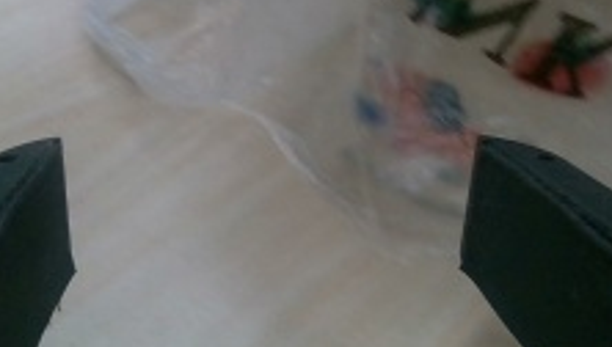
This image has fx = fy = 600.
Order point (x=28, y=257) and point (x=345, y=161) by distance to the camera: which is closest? Point (x=28, y=257).
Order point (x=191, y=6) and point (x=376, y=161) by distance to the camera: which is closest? Point (x=376, y=161).
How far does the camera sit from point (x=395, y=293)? Around 21.2 cm.
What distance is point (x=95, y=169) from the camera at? Around 21.1 cm.
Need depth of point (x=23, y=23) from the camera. Around 24.2 cm.
